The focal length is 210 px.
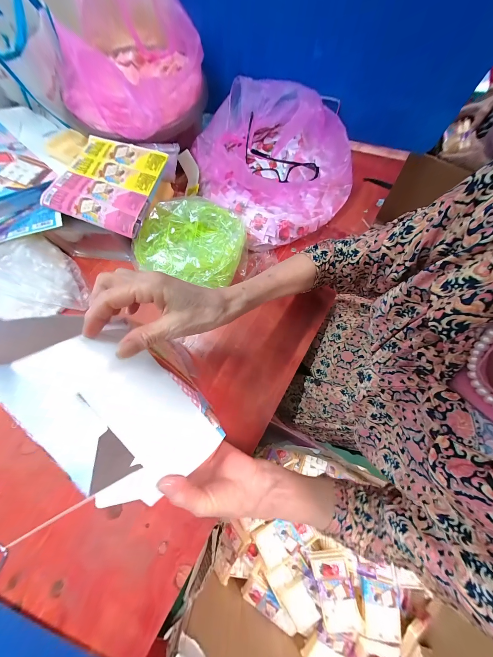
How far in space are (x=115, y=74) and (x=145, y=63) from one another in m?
0.230

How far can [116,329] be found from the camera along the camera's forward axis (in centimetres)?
20.4

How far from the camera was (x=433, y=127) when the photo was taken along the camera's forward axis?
441 mm

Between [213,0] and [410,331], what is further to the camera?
[213,0]

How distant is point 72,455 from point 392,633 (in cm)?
70.8

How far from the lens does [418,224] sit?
0.215 metres

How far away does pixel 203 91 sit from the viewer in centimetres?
49.8

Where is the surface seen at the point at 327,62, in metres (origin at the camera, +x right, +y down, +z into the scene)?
(0.167, -0.548, 0.427)

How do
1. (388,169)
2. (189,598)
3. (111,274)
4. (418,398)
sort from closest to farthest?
1. (111,274)
2. (418,398)
3. (189,598)
4. (388,169)

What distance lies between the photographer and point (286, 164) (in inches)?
17.04

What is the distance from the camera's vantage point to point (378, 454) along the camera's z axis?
28.1 centimetres

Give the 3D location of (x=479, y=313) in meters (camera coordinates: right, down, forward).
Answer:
(0.165, -0.010, 0.147)

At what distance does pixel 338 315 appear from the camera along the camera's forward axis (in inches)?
16.37

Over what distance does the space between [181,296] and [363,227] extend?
47.2 cm

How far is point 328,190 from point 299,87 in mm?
174

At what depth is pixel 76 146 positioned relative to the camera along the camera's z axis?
42.3 cm

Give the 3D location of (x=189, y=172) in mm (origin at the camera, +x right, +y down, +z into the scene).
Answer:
(-125, -344, 458)

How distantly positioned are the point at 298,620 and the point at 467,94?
108.4 centimetres

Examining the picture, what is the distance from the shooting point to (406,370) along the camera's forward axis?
0.715 feet

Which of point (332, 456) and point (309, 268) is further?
point (332, 456)

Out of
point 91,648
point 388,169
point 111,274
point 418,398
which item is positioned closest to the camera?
point 111,274

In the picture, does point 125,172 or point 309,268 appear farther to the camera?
point 125,172

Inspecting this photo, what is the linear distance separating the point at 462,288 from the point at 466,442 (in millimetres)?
125
